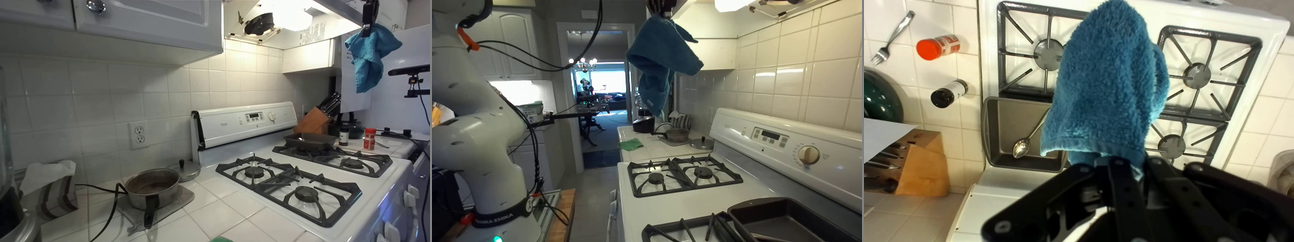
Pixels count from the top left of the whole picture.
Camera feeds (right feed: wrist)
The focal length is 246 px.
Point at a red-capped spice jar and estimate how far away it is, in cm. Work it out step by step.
Location: (938, 47)
Endpoints: (936, 36), (940, 57)
Size in pixels = sqrt((940 - 936)^2 + (57 - 36)^2) = 21 px
Actual size ≈ 4.6 cm
Depth = focal length * actual size / size in pixels = 246 * 4.6 / 21 = 53.9 cm
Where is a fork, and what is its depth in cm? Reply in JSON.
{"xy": [893, 36], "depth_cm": 62.2}
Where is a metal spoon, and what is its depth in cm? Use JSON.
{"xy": [1022, 146], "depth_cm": 72.4}
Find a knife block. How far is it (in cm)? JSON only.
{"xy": [924, 167], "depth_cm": 66.8}
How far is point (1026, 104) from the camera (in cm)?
67.9
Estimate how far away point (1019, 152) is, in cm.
72.4
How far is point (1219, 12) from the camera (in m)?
0.592
